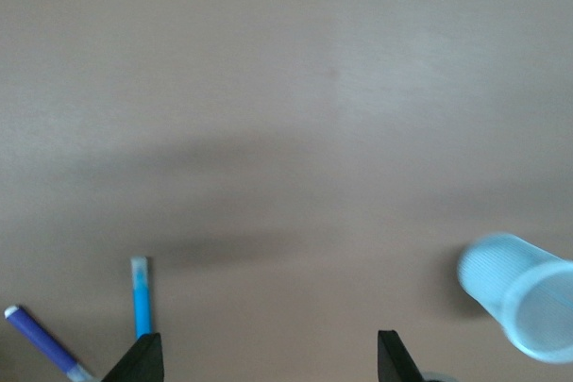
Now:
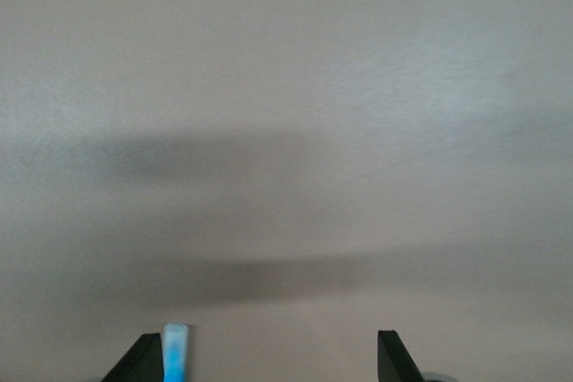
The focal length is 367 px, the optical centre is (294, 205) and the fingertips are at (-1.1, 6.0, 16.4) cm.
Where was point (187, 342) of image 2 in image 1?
[149, 268]
